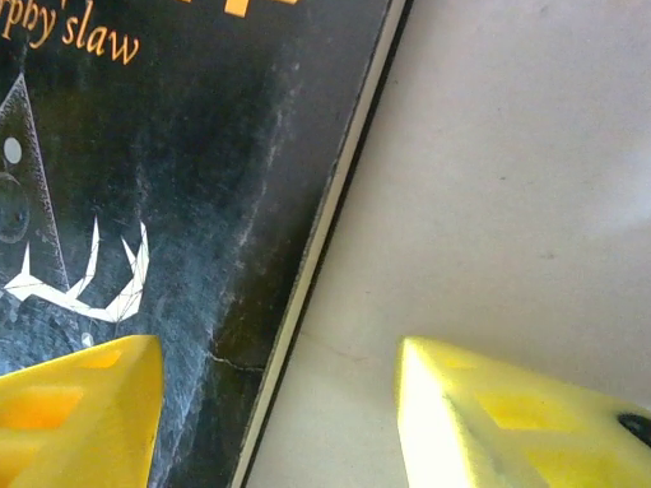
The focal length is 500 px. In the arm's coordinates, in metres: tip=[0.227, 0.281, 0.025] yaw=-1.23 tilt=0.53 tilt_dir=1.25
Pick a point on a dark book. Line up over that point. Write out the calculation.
Dark book: at (125, 73)
Going straight down, the gripper lands at: (305, 332)
Offset right in the picture ≈ -0.044 m
Offset up in the picture ≈ 0.055 m
Picture right, in the arm's axes = (cos(yaw), sin(yaw)) = (cos(-1.23), sin(-1.23)) = (0.334, -0.942)
Picture up, in the arm's axes = (-sin(yaw), cos(yaw)) = (0.942, 0.334)
Move = offset right · picture right + offset up · picture up = -0.044 · (0.334, -0.942) + 0.055 · (0.942, 0.334) = (0.037, 0.060) m
New position = tip + move = (0.227, 0.281) + (0.037, 0.060) = (0.264, 0.341) m
Distance to move = √(0.037² + 0.060²) = 0.070 m
Lined up before the move (within 0.02 m)? 0.070 ≥ 0.02, so no
